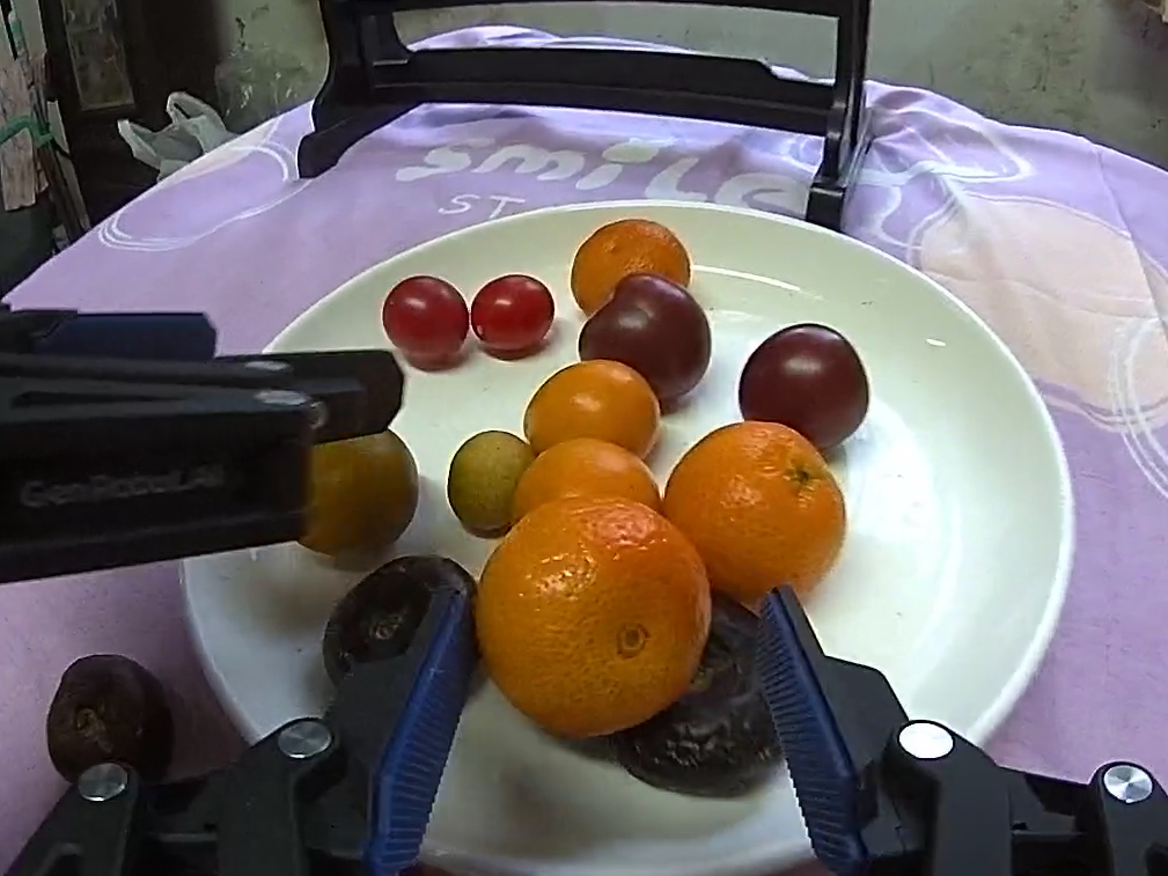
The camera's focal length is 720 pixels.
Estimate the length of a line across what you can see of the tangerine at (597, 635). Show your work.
True size ≈ 4.3 cm
Edges: (576, 499), (613, 734)
Size in pixels = √((613 - 576)² + (734 - 499)²) = 238 px
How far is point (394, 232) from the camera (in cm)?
33.8
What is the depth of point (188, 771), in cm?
15.0
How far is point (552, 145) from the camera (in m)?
0.409
